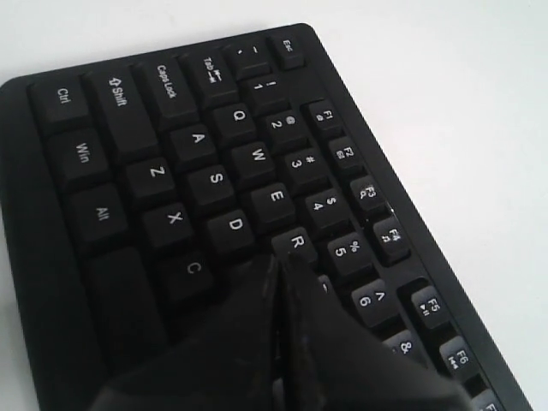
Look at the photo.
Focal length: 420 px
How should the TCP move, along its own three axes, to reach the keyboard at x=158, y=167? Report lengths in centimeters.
The gripper should go 4 centimeters to the left, 3 centimeters up and 5 centimeters forward.
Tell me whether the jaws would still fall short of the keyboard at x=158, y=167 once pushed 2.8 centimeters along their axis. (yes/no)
yes
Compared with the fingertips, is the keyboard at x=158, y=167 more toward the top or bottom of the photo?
The keyboard at x=158, y=167 is closer to the top edge than the fingertips.
